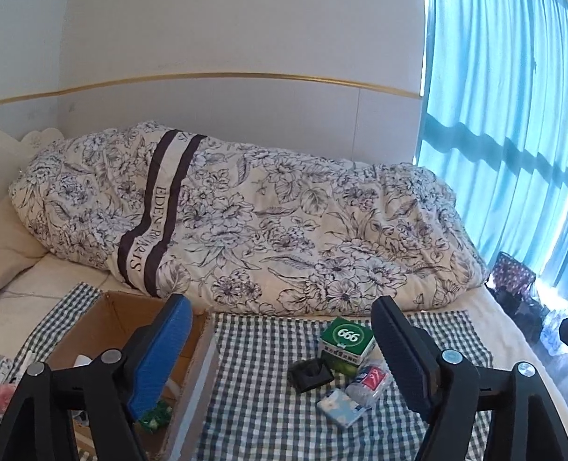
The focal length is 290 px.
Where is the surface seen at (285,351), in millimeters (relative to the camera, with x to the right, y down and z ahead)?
(4, 252, 566)

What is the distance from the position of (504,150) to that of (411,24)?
92.6 centimetres

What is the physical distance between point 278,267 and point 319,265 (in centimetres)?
10.3

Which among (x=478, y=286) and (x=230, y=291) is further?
(x=478, y=286)

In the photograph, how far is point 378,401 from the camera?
1.452 feet

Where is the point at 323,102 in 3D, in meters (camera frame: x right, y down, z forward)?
(0.184, -0.589, 1.231)

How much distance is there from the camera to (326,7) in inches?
40.56

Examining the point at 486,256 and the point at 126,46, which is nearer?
the point at 126,46

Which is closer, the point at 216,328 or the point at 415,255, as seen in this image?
the point at 216,328

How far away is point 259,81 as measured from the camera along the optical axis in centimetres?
119.9

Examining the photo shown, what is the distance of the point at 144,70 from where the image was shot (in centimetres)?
117.7

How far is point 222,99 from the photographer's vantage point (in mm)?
1232

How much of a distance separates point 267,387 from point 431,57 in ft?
5.089

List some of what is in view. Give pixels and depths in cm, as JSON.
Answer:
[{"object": "open cardboard box", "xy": [124, 324], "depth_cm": 49.3}, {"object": "pale blue tissue pack", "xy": [341, 406], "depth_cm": 42.4}, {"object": "flowered quilt", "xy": [268, 230], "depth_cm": 81.7}, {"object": "red label", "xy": [370, 382], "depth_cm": 43.2}, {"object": "checked cloth", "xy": [282, 431], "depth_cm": 39.2}]

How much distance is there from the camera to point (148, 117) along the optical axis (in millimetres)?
1265

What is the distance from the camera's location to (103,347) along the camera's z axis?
1.431 feet

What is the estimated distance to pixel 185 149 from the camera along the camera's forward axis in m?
0.923

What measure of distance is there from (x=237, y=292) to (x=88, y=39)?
5.385 ft
